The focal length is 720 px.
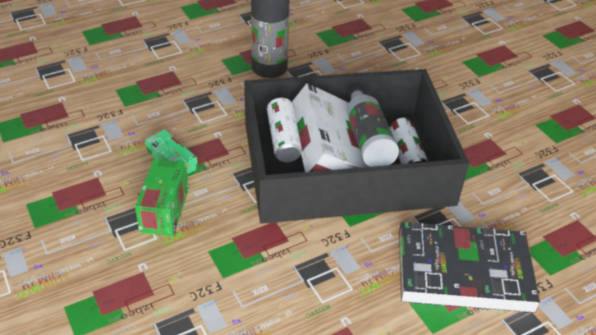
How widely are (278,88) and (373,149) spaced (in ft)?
0.97

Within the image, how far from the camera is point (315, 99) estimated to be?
1451mm

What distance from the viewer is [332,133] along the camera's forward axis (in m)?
1.40

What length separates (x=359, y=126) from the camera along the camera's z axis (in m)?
1.39

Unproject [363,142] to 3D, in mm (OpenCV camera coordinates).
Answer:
(124, -47, 1353)

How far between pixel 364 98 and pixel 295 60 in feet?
1.26

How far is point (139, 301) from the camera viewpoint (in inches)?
49.28

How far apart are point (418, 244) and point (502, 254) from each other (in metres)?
0.15

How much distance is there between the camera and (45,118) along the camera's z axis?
1587mm

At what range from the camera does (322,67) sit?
175.8 cm

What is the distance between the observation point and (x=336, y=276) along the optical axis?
4.285 ft

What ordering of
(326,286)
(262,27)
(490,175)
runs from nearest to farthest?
(326,286) → (490,175) → (262,27)

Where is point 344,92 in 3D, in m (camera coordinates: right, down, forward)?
(0.102, -0.164, 1.564)

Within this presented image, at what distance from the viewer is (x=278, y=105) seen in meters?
1.44

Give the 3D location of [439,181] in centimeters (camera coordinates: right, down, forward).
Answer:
(27.3, 2.6, 138.0)

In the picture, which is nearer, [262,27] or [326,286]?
[326,286]

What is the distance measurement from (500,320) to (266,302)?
0.41 m

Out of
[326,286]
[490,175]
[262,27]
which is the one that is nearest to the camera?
[326,286]

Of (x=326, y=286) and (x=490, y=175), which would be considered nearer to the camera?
(x=326, y=286)

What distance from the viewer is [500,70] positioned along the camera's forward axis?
177.6cm

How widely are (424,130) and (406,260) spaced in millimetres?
384

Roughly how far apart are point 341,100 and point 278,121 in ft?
0.57
